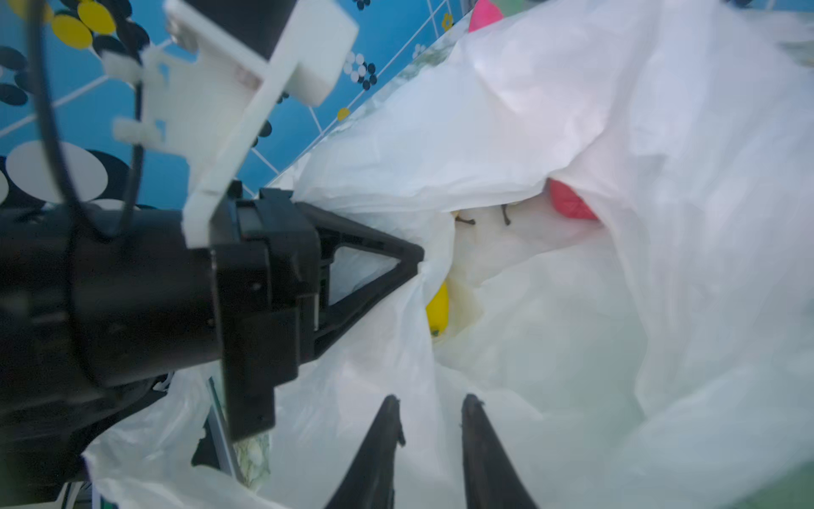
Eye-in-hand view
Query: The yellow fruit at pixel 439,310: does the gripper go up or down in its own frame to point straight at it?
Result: down
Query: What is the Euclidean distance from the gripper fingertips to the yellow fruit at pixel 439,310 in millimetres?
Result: 155
